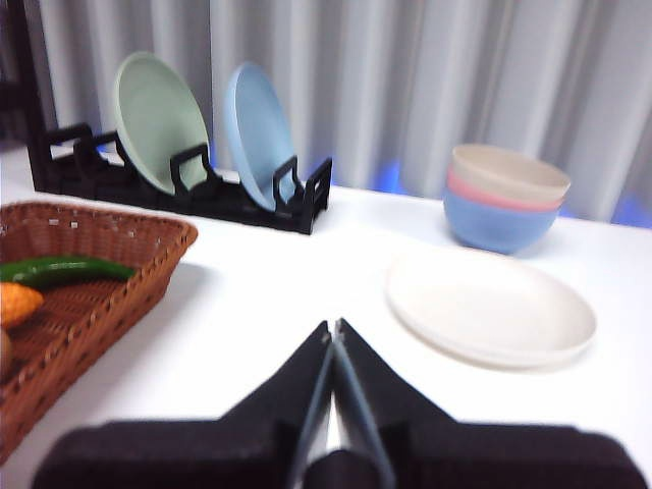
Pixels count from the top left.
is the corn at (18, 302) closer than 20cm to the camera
No.
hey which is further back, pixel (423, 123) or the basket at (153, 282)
pixel (423, 123)
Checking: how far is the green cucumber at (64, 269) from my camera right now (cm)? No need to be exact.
41
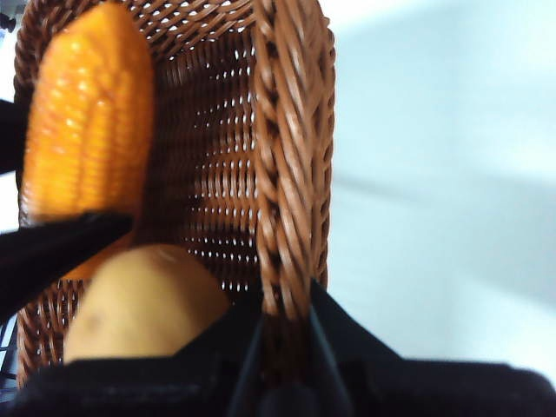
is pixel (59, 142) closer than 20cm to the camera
Yes.
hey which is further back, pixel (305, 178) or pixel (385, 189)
pixel (385, 189)
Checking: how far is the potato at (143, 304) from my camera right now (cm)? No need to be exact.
12
